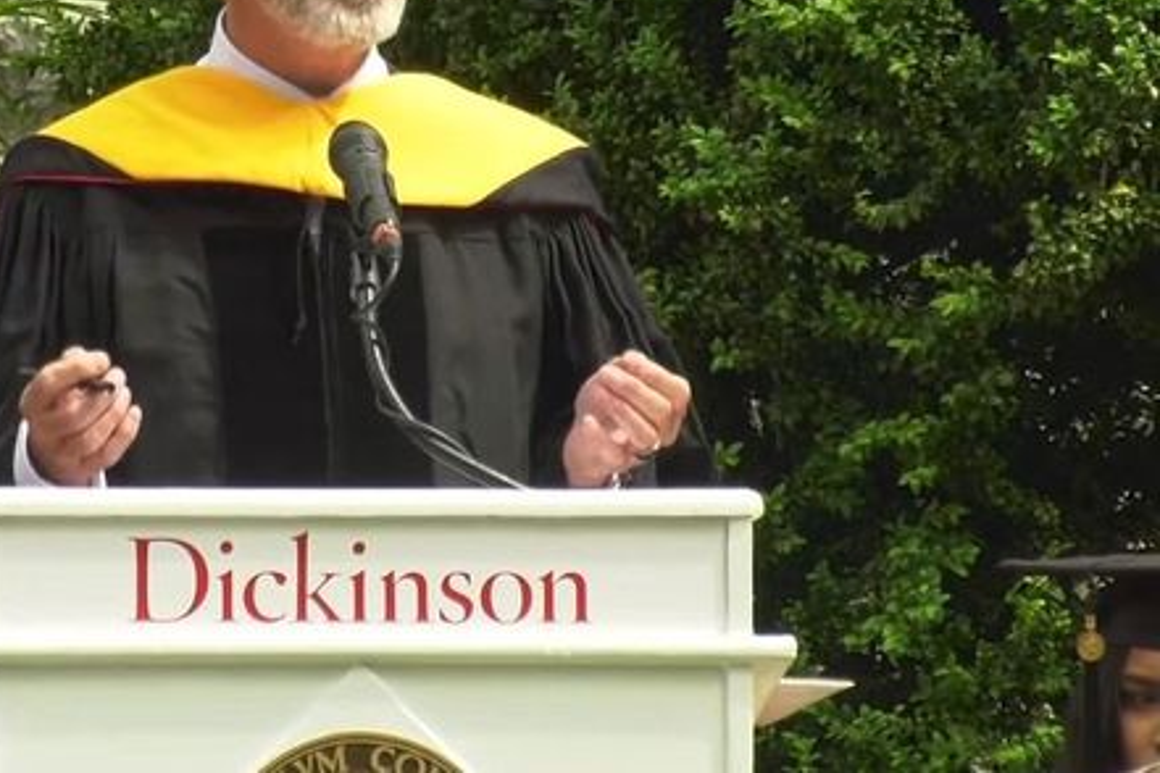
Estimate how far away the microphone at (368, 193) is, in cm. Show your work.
Edges: (351, 120), (375, 248)
True span across the view ≈ 12.4 cm
Apparent span = √((375 - 351)² + (248 - 120)²) = 130 px
Focal length ≈ 9470 px
Depth = focal length · true span / apparent span = 9470 · 12.4 / 130 = 903.3 cm
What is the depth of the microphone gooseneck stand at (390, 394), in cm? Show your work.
Edges: (355, 247), (478, 485)
True span across the view ≈ 25.0 cm
Apparent span = √((478 - 355)² + (485 - 247)²) = 268 px
Depth = focal length · true span / apparent span = 9470 · 25.0 / 268 = 883.4 cm
